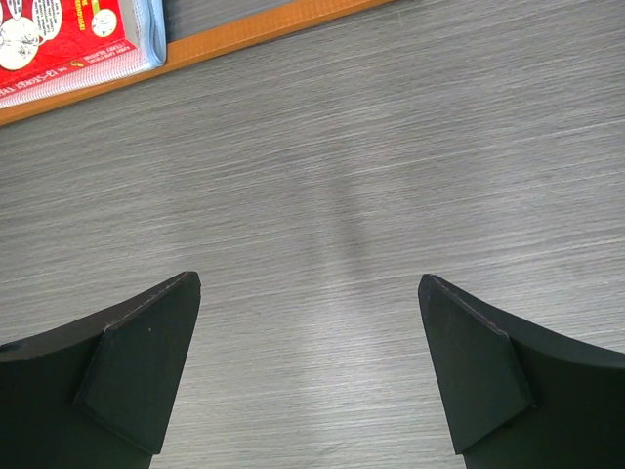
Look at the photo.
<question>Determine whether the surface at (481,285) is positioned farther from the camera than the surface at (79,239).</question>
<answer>No.</answer>
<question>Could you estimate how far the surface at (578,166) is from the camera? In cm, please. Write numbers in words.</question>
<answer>Twenty-nine centimetres.</answer>
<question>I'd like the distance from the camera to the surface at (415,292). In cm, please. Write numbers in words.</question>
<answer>Thirty-one centimetres.</answer>
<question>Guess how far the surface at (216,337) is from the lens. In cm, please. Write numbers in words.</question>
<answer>Thirty-four centimetres.</answer>
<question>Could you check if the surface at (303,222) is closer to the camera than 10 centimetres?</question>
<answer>No.</answer>
